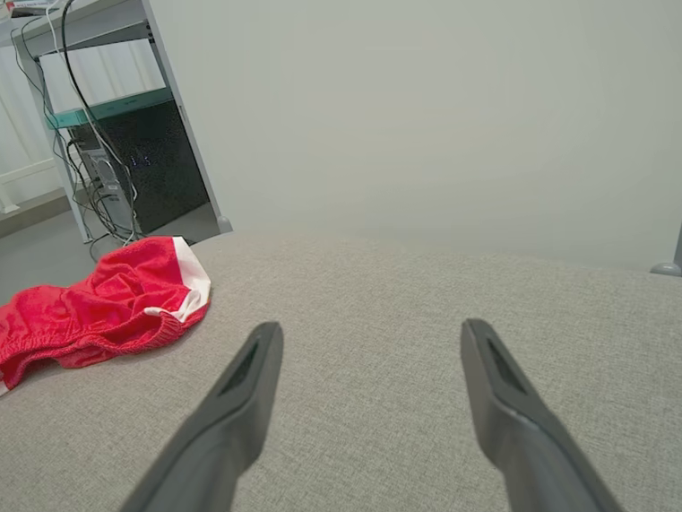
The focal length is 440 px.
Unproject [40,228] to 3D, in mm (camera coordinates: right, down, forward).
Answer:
(-1523, -137, 2332)

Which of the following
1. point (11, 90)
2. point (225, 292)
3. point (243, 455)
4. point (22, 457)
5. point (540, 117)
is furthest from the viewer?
point (11, 90)

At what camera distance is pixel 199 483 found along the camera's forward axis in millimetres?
64

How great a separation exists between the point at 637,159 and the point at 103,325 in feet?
2.15

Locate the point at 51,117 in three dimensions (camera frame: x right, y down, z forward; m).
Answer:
(-1.058, -0.505, 1.709)

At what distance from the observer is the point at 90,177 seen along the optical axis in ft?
6.11

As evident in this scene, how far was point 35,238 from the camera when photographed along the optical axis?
2.21m

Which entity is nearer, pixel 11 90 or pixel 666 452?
pixel 666 452

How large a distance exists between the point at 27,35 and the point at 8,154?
1.35 metres

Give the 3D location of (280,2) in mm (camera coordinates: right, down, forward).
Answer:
(-100, -421, 779)

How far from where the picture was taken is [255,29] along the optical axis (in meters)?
0.83

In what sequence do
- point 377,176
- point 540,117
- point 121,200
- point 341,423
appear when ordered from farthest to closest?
point 121,200
point 377,176
point 540,117
point 341,423

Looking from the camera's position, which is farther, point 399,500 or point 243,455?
point 399,500

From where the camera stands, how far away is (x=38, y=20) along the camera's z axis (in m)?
1.30

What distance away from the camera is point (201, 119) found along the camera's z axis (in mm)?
1029

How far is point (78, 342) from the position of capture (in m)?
0.38

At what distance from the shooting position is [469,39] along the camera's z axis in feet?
2.07

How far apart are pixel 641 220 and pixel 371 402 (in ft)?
1.74

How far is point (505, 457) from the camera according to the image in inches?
3.00

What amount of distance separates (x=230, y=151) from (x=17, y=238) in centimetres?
184.9

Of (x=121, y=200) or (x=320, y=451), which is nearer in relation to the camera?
(x=320, y=451)

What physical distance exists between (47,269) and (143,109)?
74.2 centimetres

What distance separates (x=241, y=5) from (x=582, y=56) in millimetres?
582
